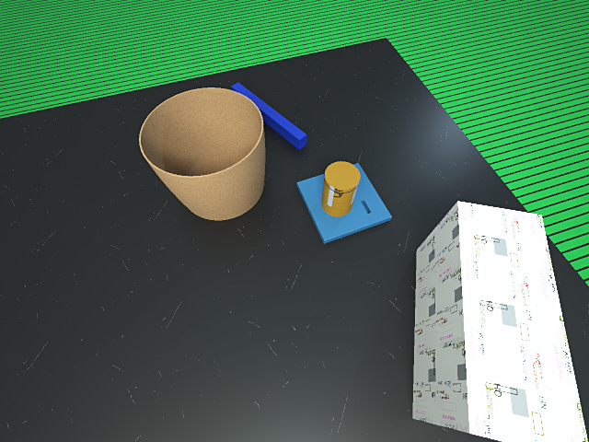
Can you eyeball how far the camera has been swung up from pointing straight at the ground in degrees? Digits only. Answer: 29
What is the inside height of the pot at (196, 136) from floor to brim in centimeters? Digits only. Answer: 11.1
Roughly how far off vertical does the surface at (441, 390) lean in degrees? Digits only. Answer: 0
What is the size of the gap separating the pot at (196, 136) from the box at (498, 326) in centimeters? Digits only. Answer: 22.3
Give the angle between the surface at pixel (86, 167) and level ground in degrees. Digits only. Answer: 0
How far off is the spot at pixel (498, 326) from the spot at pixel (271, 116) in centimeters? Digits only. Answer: 42.1
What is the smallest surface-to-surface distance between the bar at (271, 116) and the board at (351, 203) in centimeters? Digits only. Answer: 6.6
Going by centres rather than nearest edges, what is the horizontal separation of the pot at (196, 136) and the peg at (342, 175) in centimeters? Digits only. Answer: 17.7
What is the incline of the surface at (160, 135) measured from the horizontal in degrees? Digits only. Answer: 86
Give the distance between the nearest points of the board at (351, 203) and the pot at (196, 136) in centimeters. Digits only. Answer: 4.9
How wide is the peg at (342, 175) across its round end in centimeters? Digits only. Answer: 4.5
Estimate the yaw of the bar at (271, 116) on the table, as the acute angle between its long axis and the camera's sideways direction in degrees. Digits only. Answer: 47
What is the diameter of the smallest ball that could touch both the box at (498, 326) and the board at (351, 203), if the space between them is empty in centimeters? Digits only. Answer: 5.5
